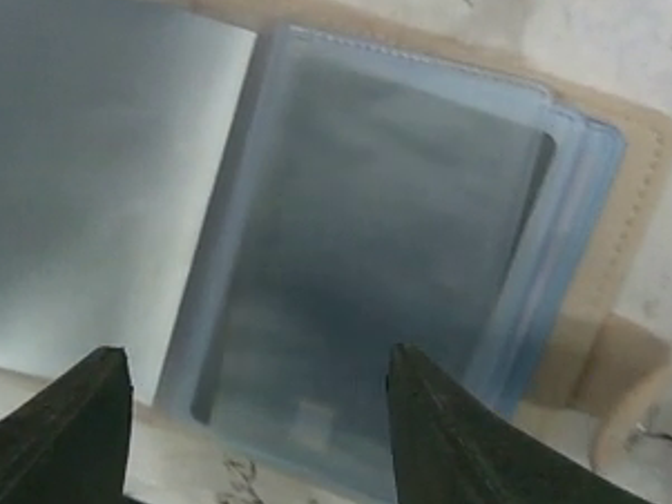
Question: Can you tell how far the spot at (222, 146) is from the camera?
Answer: around 18.3 centimetres

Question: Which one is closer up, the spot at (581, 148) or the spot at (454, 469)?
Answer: the spot at (454, 469)

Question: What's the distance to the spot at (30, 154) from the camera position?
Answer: around 17.1 centimetres

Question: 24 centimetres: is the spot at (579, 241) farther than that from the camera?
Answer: no

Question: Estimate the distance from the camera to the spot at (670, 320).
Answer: around 18.3 centimetres

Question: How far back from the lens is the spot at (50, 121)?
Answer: around 17.0 centimetres

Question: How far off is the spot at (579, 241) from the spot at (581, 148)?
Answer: around 1.9 centimetres

